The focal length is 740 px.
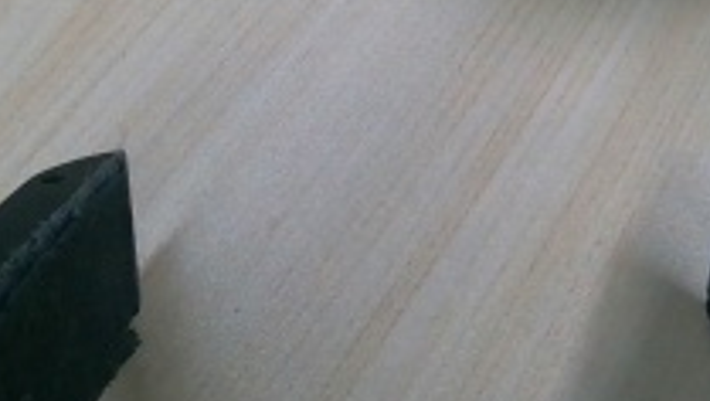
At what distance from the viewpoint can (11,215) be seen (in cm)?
7.4

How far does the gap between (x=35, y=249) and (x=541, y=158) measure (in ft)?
0.244

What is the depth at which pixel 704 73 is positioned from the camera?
0.120m

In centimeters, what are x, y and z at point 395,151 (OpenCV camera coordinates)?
(0.6, -0.8, 11.4)

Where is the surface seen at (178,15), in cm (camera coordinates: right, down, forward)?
(-3.0, -3.2, 12.5)

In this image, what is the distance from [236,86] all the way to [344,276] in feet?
0.120

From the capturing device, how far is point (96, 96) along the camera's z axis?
0.118 meters

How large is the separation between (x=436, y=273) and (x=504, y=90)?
33 millimetres

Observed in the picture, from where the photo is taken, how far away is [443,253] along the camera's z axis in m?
0.108

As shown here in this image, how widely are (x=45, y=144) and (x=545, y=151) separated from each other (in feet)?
0.255

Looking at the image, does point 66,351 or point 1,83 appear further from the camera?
point 1,83

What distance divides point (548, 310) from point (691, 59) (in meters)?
0.051

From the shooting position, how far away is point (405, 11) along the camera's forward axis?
0.125 meters

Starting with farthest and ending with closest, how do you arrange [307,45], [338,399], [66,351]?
[307,45]
[338,399]
[66,351]

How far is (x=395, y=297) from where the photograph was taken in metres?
0.105

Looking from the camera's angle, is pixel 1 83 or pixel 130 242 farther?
pixel 1 83

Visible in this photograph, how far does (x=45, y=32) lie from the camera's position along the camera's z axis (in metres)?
0.123

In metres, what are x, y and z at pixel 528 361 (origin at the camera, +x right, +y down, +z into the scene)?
(0.023, 0.022, 0.101)

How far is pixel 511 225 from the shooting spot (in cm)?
10.9

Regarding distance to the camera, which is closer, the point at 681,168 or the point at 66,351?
the point at 66,351

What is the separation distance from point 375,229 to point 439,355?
0.020 metres

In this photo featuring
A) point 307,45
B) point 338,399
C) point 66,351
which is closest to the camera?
point 66,351

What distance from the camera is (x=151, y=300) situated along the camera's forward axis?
10.5 centimetres
